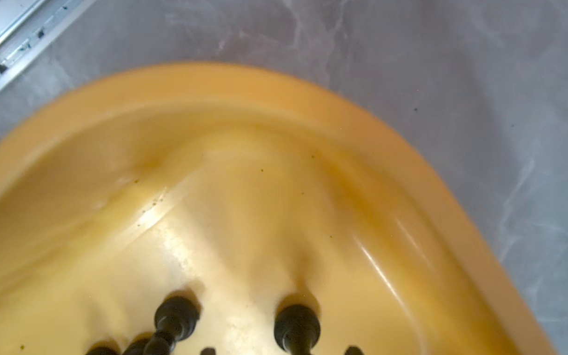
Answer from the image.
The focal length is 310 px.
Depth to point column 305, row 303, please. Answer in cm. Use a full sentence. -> Point column 305, row 303 is at a depth of 12.2 cm.
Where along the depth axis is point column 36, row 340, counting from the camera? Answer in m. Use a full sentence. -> In camera coordinates, point column 36, row 340 has a depth of 0.127 m.
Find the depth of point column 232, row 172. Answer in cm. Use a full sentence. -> The range from the camera to point column 232, row 172 is 11.3 cm.
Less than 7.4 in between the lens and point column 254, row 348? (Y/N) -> Y
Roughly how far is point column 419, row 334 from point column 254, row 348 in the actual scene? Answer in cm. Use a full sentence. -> Going straight from point column 419, row 334 to point column 254, row 348 covers 6.7 cm.
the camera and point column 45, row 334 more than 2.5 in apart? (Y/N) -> Y
